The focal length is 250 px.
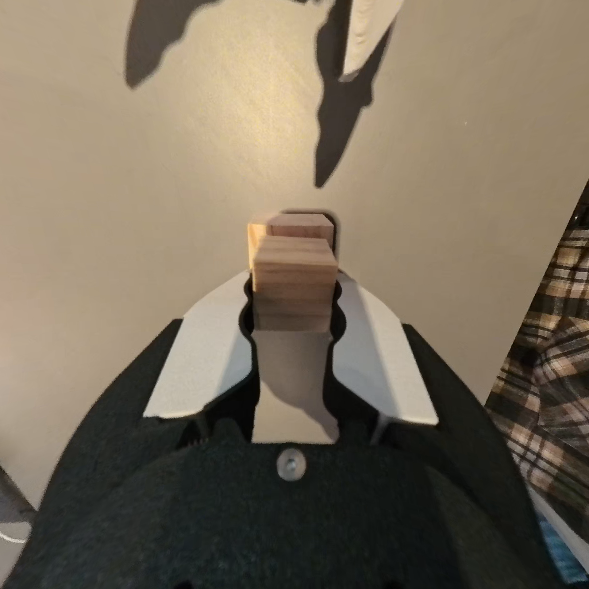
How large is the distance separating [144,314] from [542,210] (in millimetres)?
340

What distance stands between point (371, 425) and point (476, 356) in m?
0.254

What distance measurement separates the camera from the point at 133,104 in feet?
0.516

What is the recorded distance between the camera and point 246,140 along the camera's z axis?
0.168 meters

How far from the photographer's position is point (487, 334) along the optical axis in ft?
0.794

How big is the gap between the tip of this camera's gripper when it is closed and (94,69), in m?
0.174

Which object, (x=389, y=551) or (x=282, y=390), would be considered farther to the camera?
(x=282, y=390)

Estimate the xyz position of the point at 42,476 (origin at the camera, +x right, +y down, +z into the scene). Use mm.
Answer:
(-321, 232, 315)

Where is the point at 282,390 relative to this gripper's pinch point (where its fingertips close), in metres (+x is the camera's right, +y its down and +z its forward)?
(-0.012, 0.113, 0.122)

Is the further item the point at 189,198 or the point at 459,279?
the point at 459,279

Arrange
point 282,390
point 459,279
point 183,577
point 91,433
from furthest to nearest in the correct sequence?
1. point 282,390
2. point 459,279
3. point 91,433
4. point 183,577

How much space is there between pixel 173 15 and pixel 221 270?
0.504ft

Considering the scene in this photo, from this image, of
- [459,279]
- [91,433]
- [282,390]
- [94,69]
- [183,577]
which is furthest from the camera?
[282,390]

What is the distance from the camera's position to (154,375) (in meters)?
0.071

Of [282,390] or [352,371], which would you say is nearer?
[352,371]

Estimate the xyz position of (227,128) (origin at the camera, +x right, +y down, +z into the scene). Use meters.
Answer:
(-0.045, -0.110, 0.164)

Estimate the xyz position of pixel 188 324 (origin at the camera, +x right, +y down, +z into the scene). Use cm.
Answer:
(-3.8, 1.1, 8.9)

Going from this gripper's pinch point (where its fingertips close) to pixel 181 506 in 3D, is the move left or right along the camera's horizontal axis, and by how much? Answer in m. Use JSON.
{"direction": "left", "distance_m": 0.019}

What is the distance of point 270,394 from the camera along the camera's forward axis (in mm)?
268

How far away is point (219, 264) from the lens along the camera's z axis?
0.204 metres

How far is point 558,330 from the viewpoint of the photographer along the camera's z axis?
252 mm

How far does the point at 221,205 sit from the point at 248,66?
84 millimetres

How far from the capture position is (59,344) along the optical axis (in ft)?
0.761

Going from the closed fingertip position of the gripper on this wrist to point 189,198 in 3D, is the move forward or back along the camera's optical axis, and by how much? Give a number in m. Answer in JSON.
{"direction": "forward", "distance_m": 0.038}

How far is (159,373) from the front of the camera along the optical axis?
72 millimetres

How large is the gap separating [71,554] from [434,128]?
0.782ft

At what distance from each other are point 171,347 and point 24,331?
0.253m
